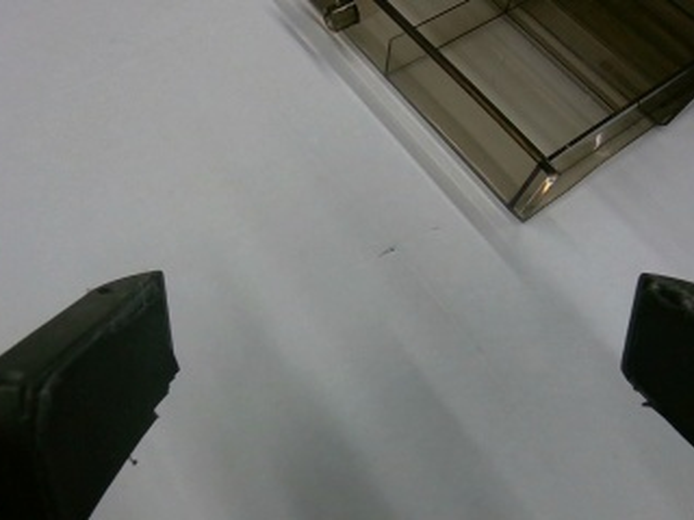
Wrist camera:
- measured depth of the surface at (426, 443): 133 millimeters
- nearest pick (the surface at (204, 280), the surface at (163, 462)): the surface at (163, 462)
- proximity winner the surface at (478, 466) vs the surface at (85, 176): the surface at (478, 466)
